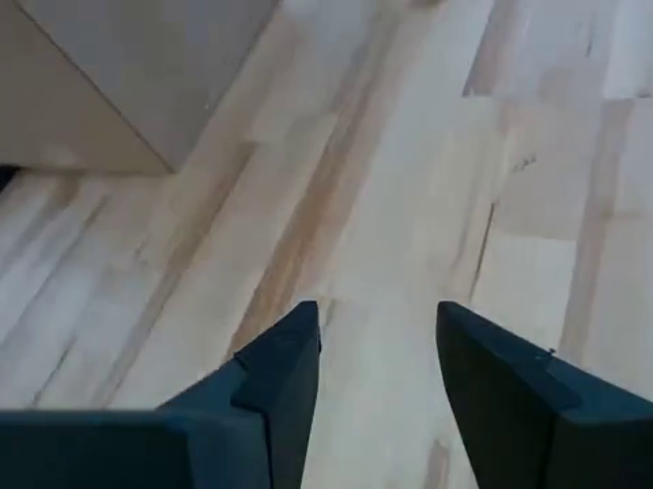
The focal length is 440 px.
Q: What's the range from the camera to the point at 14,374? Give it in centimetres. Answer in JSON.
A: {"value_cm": 34}
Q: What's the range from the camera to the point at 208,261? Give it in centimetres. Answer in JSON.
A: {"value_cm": 32}
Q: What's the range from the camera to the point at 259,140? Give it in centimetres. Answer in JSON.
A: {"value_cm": 37}
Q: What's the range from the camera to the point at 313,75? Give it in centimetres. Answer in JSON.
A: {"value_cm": 39}
